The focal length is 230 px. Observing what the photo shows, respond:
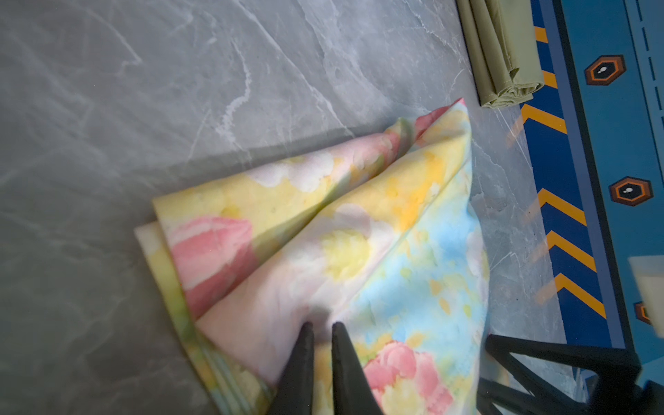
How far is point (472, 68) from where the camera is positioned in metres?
0.287

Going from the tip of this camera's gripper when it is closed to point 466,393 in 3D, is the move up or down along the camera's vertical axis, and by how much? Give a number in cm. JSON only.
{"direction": "down", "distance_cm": 4.0}

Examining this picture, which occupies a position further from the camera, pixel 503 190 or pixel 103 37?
pixel 503 190

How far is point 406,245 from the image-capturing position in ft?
0.410

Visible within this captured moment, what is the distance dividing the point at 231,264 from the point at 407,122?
0.136 metres

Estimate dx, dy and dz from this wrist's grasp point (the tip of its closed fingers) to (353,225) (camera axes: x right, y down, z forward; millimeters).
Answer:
(14, -42, 7)

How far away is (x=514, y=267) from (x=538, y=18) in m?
0.463

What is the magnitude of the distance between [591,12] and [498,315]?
1.705 feet

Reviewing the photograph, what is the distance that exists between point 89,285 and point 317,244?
69mm

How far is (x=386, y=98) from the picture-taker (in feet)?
0.547

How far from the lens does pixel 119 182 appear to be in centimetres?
7.2

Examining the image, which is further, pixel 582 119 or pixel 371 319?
pixel 582 119

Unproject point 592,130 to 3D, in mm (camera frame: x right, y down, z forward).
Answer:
(480, -122, 415)

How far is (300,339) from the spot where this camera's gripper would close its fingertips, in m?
0.016

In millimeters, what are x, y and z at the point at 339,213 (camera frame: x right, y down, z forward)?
(7, 4, 102)

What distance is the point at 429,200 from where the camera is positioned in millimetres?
126

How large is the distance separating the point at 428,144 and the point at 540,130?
1.653 feet

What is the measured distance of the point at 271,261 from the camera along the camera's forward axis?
8.5cm

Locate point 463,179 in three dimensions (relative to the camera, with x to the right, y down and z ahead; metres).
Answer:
(0.091, -0.014, 0.151)

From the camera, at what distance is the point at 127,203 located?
73 mm

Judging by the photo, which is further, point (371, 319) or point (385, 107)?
point (385, 107)

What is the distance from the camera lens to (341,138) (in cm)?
13.4

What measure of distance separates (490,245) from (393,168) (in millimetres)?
205

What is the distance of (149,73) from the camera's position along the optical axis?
8.1cm

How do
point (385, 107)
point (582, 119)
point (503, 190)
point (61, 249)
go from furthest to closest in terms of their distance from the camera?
point (582, 119)
point (503, 190)
point (385, 107)
point (61, 249)

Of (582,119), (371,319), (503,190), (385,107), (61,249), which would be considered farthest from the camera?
(582,119)

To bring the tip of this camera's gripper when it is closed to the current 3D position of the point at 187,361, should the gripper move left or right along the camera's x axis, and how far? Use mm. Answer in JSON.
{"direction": "left", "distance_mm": 45}
